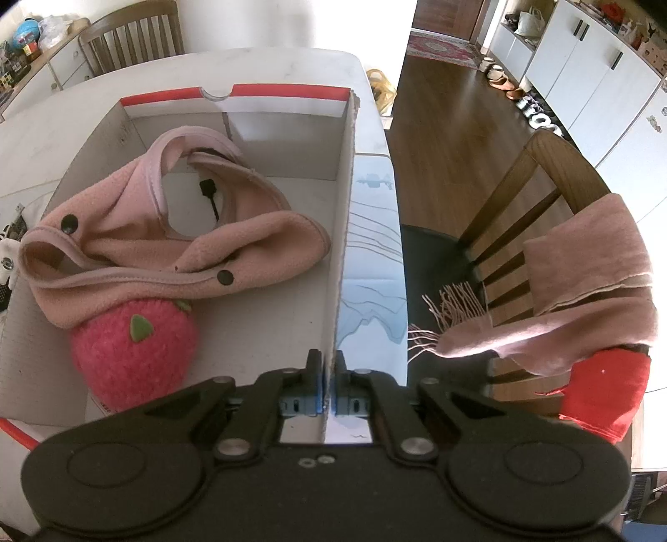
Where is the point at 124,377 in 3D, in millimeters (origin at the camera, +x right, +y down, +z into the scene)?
(-119, 54, 147)

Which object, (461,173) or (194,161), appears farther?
(461,173)

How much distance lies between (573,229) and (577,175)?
0.291 ft

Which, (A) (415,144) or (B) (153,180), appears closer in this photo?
(B) (153,180)

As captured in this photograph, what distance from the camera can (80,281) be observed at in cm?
14.3

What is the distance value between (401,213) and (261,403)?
117.0 cm

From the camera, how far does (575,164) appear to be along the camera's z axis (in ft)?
1.082

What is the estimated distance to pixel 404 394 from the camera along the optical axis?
0.267 ft

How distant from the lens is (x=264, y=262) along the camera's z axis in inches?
8.28

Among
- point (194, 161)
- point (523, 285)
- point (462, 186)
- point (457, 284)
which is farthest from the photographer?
point (462, 186)

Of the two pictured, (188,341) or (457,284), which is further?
(457,284)

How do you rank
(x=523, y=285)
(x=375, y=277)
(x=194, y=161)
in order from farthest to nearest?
(x=523, y=285)
(x=375, y=277)
(x=194, y=161)

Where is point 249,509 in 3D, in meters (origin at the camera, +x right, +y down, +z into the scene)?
(-0.013, 0.036, 0.039)

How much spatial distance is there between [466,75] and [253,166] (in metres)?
2.272

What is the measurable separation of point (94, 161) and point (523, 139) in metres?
2.061

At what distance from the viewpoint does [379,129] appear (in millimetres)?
330

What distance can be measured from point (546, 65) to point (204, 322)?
2393mm

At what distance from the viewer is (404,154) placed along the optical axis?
4.269 ft

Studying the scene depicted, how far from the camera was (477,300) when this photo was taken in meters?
0.580

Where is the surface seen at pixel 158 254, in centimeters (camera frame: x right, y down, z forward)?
(-10.8, -1.9, 17.5)

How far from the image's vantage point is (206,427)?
6.4cm

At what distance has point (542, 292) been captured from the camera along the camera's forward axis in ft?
1.315

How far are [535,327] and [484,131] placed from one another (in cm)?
154.2
